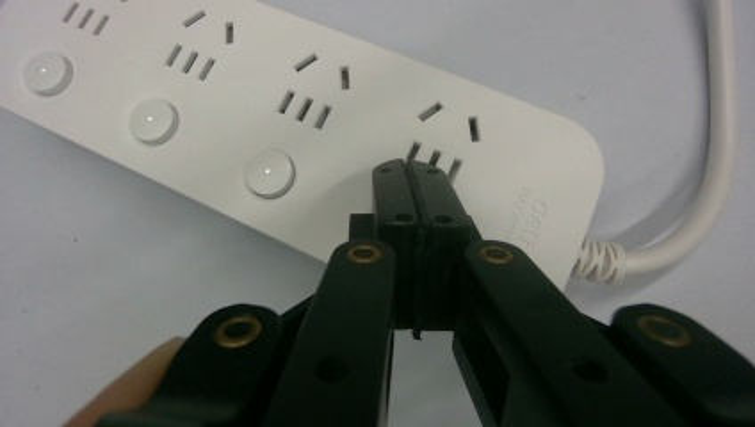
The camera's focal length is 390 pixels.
What's the actual width across the round button?
~1.5 centimeters
The power strip at pixel (267,98) to the round button at pixel (269,171), how far?
~2.5 centimeters
